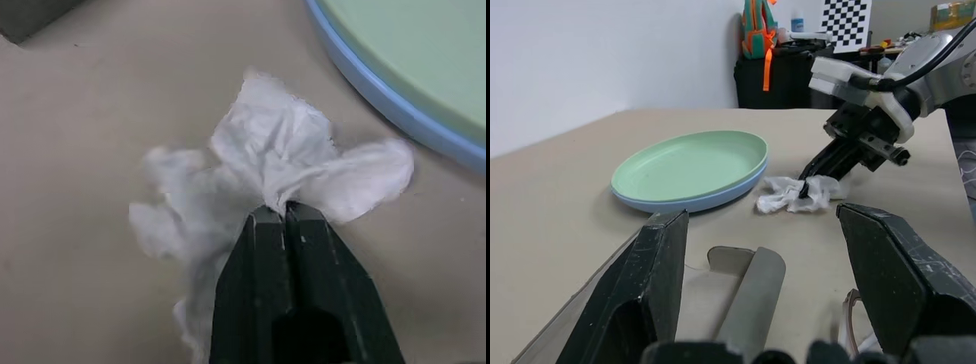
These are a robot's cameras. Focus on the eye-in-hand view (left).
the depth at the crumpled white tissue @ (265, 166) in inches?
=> 3.9 inches
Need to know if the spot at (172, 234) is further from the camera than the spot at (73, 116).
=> no
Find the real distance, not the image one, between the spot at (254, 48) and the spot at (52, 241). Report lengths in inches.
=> 4.1 inches
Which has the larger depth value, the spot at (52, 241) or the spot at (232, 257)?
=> the spot at (52, 241)
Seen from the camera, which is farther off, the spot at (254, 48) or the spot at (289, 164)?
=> the spot at (254, 48)
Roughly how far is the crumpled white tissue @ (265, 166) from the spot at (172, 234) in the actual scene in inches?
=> 1.3 inches
